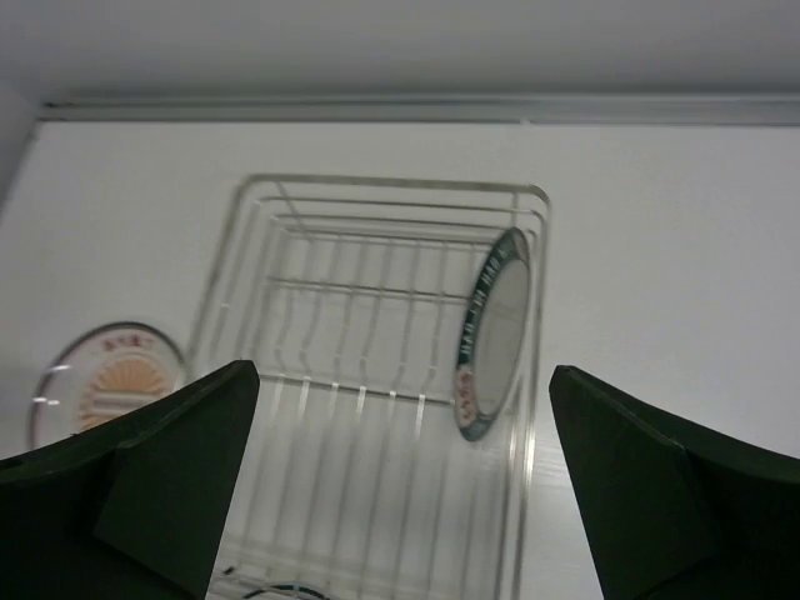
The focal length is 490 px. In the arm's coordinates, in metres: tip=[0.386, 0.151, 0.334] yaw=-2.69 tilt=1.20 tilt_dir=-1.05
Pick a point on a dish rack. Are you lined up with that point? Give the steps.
Dish rack: pixel (343, 278)
Spot straight below the gripper: (469, 444)
Error right in the picture ~ -0.133 m
Error up in the picture ~ 0.184 m
Picture right, in the arm's axes = (cos(yaw), sin(yaw)) = (cos(-2.69), sin(-2.69)) = (-0.900, -0.436)
Picture up, in the arm's axes = (-sin(yaw), cos(yaw)) = (0.436, -0.900)
Move = error right * picture right + error up * picture up = -0.133 * (-0.900, -0.436) + 0.184 * (0.436, -0.900) = (0.200, -0.108) m
Target = tip + move = (0.386, 0.151) + (0.200, -0.108) = (0.586, 0.043) m
Length of the move = sqrt(0.200**2 + (-0.108)**2) = 0.227 m
Lined up (within 0.02 m)? 0.227 >= 0.02, so no
